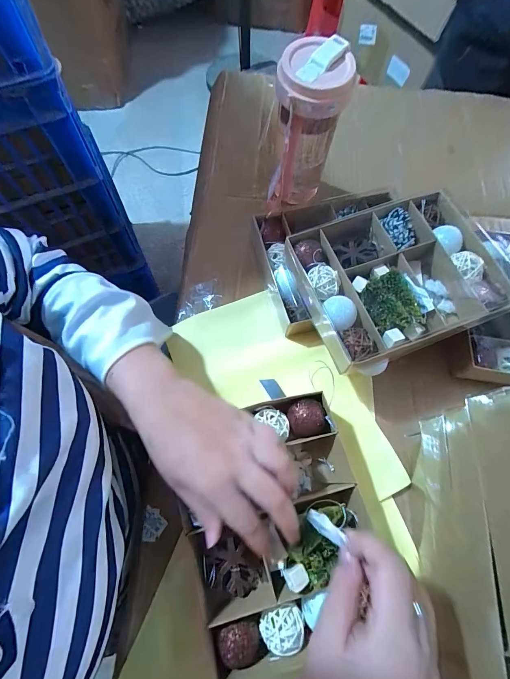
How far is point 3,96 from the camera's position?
1.359ft

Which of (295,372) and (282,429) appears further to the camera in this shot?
(295,372)

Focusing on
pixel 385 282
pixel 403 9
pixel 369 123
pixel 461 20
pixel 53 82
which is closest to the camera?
pixel 385 282

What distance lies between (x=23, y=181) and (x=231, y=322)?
446 millimetres

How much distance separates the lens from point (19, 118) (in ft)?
1.45

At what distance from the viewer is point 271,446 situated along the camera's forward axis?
10.05 inches

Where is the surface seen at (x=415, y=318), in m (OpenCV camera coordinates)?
(0.168, -0.021, 0.327)

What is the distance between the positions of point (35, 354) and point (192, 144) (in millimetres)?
1665

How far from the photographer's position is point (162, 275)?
1.47 m

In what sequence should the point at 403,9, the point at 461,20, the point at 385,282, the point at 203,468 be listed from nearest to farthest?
the point at 203,468 → the point at 385,282 → the point at 461,20 → the point at 403,9

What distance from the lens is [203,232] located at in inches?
20.79

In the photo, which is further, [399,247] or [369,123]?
[369,123]

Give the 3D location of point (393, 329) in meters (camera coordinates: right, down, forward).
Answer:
(0.148, -0.009, 0.334)

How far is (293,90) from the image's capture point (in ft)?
1.08

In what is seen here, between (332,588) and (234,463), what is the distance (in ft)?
0.34

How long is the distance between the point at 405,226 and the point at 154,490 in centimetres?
44.7

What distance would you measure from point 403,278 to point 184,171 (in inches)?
60.72

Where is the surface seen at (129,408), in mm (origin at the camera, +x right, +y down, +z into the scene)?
(-102, 57, 254)

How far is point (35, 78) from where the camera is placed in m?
0.41

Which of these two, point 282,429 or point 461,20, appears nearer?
point 282,429

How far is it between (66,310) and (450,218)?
1.440 ft

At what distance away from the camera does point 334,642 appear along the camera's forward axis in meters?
0.18

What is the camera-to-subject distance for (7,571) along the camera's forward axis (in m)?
0.17
